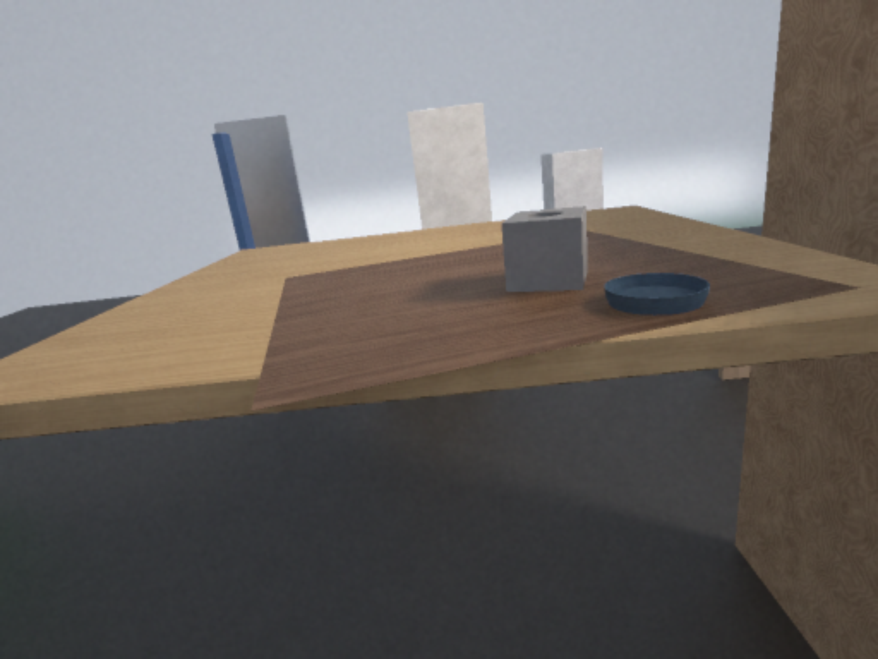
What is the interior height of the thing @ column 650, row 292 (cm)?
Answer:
1.0
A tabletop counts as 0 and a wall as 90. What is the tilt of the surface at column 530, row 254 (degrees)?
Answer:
90
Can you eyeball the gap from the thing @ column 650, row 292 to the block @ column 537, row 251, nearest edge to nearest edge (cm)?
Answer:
3.2
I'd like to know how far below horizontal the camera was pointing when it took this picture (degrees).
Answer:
18
